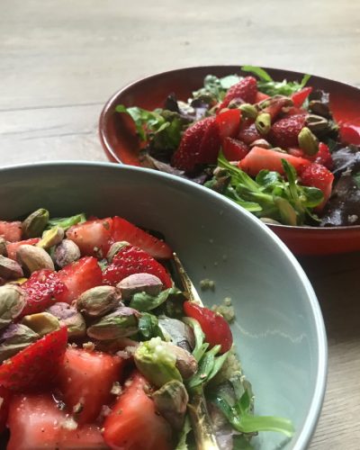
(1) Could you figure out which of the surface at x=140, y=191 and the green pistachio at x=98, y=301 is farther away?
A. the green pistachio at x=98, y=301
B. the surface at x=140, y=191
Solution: B. the surface at x=140, y=191
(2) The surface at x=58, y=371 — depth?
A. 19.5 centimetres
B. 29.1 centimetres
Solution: B. 29.1 centimetres
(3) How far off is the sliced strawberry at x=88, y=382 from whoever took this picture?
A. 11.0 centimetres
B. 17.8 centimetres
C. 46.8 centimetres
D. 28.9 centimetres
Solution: D. 28.9 centimetres
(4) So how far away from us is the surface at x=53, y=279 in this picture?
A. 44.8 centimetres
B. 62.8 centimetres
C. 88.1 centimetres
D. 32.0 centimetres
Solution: D. 32.0 centimetres
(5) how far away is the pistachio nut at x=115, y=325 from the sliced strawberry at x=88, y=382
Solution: 2.3 centimetres
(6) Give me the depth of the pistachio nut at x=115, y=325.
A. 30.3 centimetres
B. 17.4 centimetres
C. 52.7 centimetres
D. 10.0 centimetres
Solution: A. 30.3 centimetres
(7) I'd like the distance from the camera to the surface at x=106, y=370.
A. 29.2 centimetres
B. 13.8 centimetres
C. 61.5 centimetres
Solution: A. 29.2 centimetres
